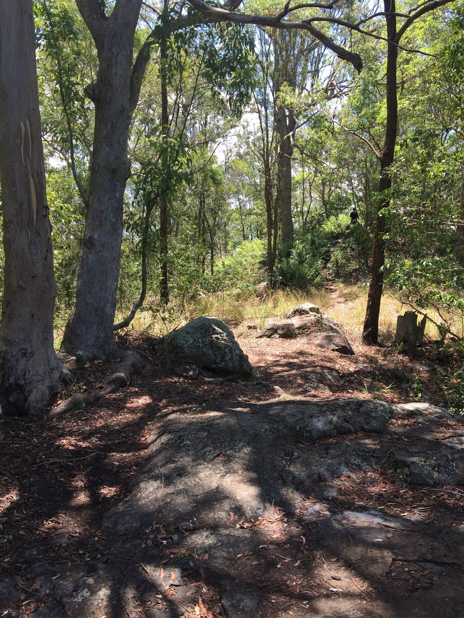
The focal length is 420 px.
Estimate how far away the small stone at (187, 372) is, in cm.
608.6
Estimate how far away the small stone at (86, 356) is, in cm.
548.4
